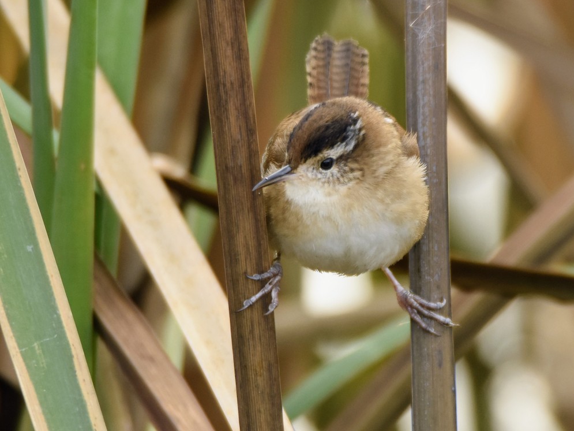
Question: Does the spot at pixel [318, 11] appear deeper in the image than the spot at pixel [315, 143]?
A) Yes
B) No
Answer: A

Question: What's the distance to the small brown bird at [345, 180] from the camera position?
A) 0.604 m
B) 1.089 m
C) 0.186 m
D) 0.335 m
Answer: D

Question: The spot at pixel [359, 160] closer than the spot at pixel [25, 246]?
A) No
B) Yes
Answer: A

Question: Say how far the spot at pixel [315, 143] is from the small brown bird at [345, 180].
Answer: 0.016 m

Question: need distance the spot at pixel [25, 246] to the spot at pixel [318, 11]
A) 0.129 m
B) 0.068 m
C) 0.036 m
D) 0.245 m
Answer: D

